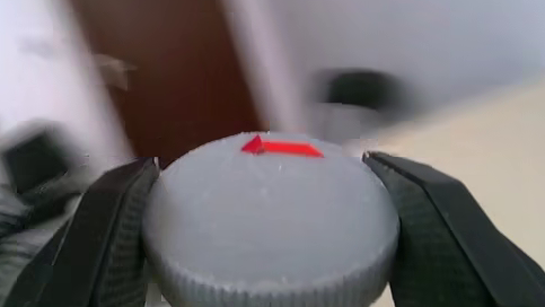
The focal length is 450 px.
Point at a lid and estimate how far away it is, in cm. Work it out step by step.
Pixel: (270, 230)
Opposite edges: (142, 224), (396, 245)
Apparent size = √((396 − 142)² + (245 − 224)²) = 255 px
Physical size ≈ 4.6 cm
Depth = focal length × physical size ÷ apparent size = 450 × 4.6 ÷ 255 = 8.1 cm
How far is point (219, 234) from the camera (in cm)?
8.0
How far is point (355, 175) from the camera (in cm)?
9.4
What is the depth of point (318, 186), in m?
0.091
